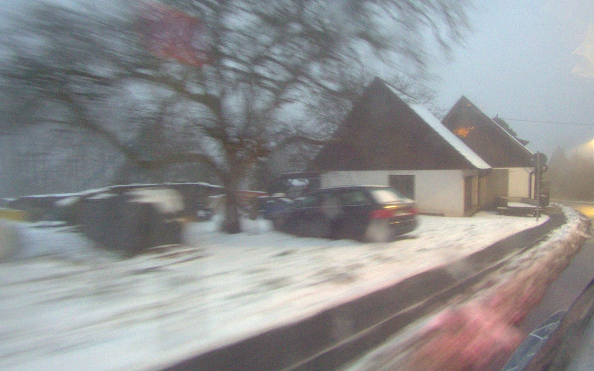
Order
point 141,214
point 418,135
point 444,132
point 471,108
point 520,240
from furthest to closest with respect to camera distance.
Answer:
point 471,108 > point 418,135 > point 444,132 > point 520,240 > point 141,214

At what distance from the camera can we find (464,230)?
849 centimetres

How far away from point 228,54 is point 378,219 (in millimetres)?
5864

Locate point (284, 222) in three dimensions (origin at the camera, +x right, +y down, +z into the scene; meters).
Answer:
(-0.26, 1.16, 9.17)

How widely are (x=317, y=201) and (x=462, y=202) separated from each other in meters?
10.5

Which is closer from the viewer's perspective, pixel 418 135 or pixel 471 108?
pixel 418 135

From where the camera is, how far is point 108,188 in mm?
12921

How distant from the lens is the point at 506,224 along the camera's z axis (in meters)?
9.90

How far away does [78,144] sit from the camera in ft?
30.4

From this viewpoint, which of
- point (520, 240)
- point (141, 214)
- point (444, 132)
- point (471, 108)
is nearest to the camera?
point (141, 214)

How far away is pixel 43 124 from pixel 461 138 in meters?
20.1

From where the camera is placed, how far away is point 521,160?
18549 millimetres

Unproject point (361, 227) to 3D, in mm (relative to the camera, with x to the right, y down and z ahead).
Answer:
(1500, 956, 6764)

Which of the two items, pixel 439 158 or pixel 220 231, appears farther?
pixel 439 158

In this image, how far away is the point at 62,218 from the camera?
15.6 meters

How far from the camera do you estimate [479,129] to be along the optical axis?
19795 millimetres

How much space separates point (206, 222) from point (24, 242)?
652 cm

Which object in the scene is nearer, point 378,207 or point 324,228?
point 378,207

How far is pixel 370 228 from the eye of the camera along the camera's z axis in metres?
6.64

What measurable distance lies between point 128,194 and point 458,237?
7771mm

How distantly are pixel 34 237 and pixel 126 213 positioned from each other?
20.5 feet

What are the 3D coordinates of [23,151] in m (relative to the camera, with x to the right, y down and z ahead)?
(-6.61, -0.71, 7.52)

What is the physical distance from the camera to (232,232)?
9271 mm
